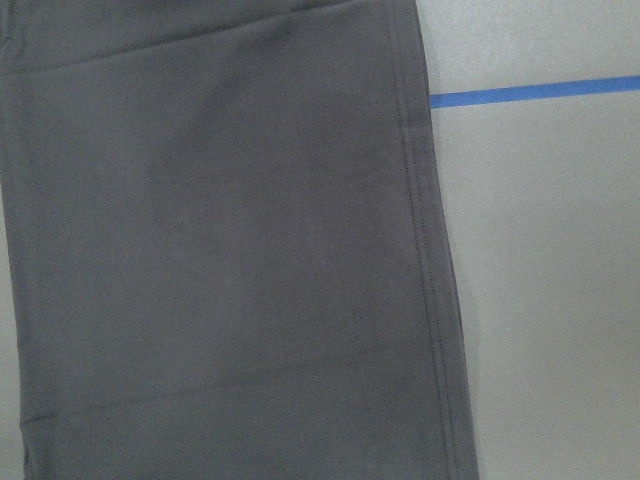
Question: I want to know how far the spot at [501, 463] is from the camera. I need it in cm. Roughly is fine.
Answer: The depth is 32 centimetres.

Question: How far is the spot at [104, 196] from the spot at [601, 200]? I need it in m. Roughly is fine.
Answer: Around 0.37 metres.

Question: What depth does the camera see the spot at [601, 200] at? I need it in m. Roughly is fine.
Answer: Close to 0.32 metres.

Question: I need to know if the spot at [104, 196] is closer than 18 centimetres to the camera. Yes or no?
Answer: no

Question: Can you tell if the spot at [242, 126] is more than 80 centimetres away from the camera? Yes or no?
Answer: no

